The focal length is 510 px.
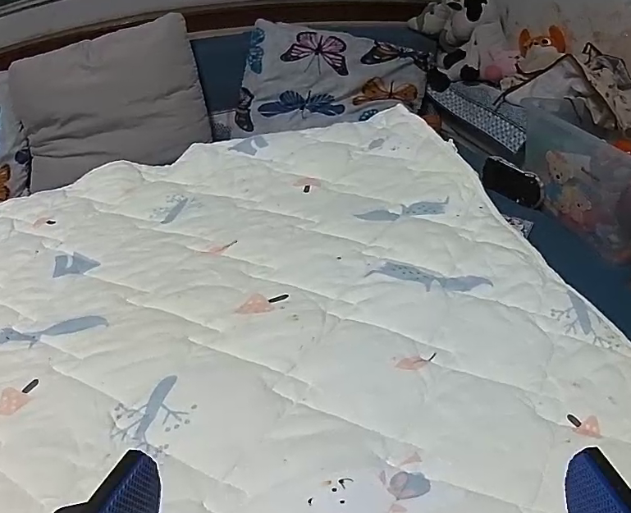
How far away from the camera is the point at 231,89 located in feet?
5.18

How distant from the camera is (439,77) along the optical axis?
1595 mm

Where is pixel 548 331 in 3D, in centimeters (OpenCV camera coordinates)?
(15.5, 4.8, 30.9)

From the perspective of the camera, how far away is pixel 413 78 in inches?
62.42

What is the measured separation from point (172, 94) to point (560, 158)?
110.3 centimetres

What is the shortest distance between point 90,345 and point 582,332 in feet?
1.09

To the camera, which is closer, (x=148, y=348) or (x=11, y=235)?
(x=148, y=348)

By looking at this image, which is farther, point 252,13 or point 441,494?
point 252,13

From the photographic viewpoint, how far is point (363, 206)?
46.7 cm

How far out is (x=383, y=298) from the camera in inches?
13.63

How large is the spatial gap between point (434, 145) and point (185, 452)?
42.8 cm

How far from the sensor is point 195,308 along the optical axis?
1.139 ft

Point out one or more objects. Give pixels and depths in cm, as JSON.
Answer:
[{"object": "white quilt", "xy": [213, 345], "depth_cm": 31.1}]

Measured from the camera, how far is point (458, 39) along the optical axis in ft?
5.14

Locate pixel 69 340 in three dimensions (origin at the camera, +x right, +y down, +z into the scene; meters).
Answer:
(-0.173, 0.054, 0.321)

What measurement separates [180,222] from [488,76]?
4.286ft

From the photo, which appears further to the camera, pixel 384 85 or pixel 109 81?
pixel 384 85

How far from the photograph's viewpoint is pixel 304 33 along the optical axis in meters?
1.52
